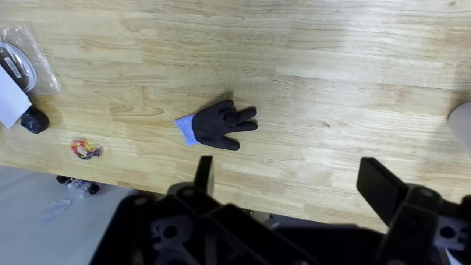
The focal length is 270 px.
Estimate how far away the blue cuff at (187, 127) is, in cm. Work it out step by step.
Real size ≈ 7.3 cm
Edge pixels: (184, 116), (193, 144)
Apparent size = √((193 - 184)² + (144 - 116)²) = 29 px
Distance from the camera = focal length · real size / apparent size = 270 · 7.3 / 29 = 68.0 cm
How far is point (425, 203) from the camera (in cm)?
10.8
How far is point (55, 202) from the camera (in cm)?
159.9
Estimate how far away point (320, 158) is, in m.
0.600
